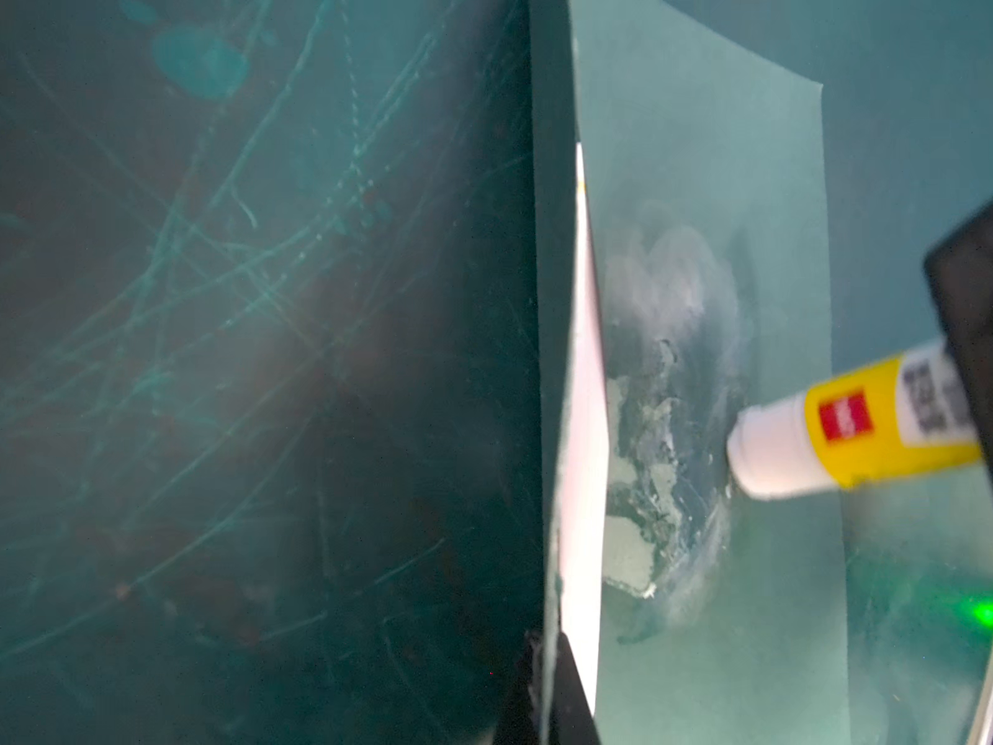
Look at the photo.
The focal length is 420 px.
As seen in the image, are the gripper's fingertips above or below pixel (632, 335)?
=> In the image, the gripper's fingertips are below pixel (632, 335).
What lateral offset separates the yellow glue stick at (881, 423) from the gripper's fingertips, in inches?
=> For the yellow glue stick at (881, 423): 3 inches right.
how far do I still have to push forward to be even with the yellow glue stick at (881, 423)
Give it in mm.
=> 15 millimetres ahead.
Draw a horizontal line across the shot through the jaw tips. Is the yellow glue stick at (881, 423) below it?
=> No.
